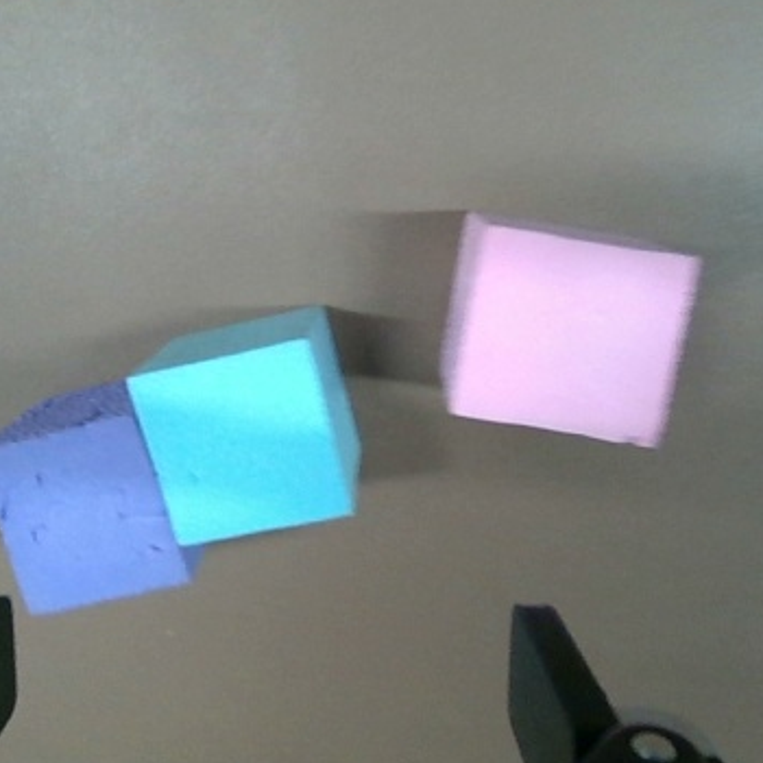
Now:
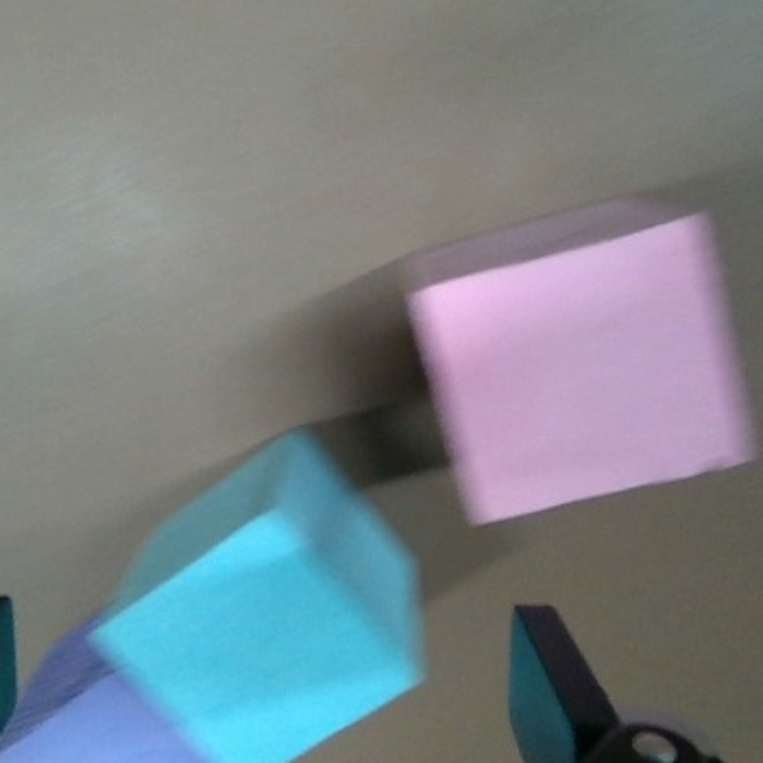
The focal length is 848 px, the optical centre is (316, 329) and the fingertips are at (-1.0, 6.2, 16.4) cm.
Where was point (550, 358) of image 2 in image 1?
[552, 314]
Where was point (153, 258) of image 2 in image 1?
[276, 126]
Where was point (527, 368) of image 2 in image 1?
[532, 314]
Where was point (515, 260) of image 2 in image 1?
[560, 235]
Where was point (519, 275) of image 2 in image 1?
[559, 246]
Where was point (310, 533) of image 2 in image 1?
[318, 372]
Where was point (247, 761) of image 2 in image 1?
[192, 526]
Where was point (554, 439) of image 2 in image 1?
[528, 373]
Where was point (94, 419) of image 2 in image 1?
[168, 233]
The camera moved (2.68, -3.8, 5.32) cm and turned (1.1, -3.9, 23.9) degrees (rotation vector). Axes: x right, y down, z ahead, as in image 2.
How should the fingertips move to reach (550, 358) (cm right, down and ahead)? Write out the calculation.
In image 1: (552, 314)
Lens distortion: small
With the camera's turn undone = (552, 314) rotated by (-1.1, 3.9, -23.9) degrees = (590, 221)
Disparity in y = 221 − 358 = -137 px
Pixels from centre = 221 − 329 = -108 px
Depth = (focal length × move down − pixels from centre × move ahead) ÷ disparity = (848 × (-3.8) − (-108) × 5.32) ÷ (-137) = (-3222.4 − (-574.56)) ÷ (-137) = -2647.84 ÷ (-137) = 19.3 cm
Right of the camera = (x − centre x) × depth ÷ focal length = (550 − 316) × 19.3 ÷ 848 = 5.3 cm
Down from the camera = (y − centre y) × depth ÷ focal length = (358 − 329) × 19.3 ÷ 848 = 0.7 cm
From the fingertips = (right, down, depth) − fingertips = (5.3, 0.7, 19.3) − (-1.0, 6.2, 16.4) = (6.3, -5.5, 2.9) cm
Between the fingers? no
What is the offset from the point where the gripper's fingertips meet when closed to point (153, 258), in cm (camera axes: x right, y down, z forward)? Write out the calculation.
In image 1: (276, 126)
Lens distortion: small
With the camera's turn undone = (276, 126) rotated by (-1.1, 3.9, -23.9) degrees = (257, 165)
Disparity in x = 257 − 153 = 104 px
Pixels from centre = 257 − 316 = -59 px
Depth = (focal length × move right − pixels from centre × move ahead) ÷ disparity = (848 × 2.68 − (-59) × 5.32) ÷ 104 = (2272.64 − (-313.88)) ÷ 104 = 2586.52 ÷ 104 = 24.9 cm
Right of the camera = (x − centre x) × depth ÷ focal length = (153 − 316) × 24.9 ÷ 848 = -4.8 cm
Down from the camera = (y − centre y) × depth ÷ focal length = (258 − 329) × 24.9 ÷ 848 = -2.1 cm
From the fingertips = (right, down, depth) − fingertips = (-4.8, -2.1, 24.9) − (-1.0, 6.2, 16.4) = (-3.8, -8.3, 8.5) cm
Between the fingers? no
